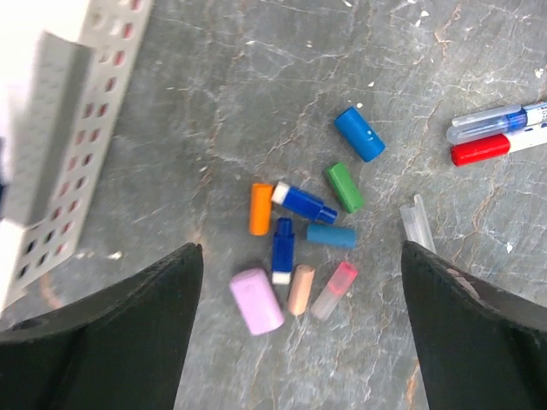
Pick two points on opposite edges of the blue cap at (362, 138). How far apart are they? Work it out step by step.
True span ≈ 3.1 cm
Edge pixels: (342, 113), (376, 155)
Span in the image = √((376 − 342)² + (155 − 113)²) = 54 px
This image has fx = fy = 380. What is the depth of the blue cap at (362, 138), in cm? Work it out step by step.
Depth = focal length × true span / span in the image = 380 × 3.1 / 54 = 21.8 cm
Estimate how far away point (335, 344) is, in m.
0.26
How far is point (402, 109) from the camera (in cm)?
22.1
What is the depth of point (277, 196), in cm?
22.5
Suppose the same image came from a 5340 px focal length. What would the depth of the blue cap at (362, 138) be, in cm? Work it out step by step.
Depth = focal length × true span / span in the image = 5340 × 3.1 / 54 = 306.6 cm
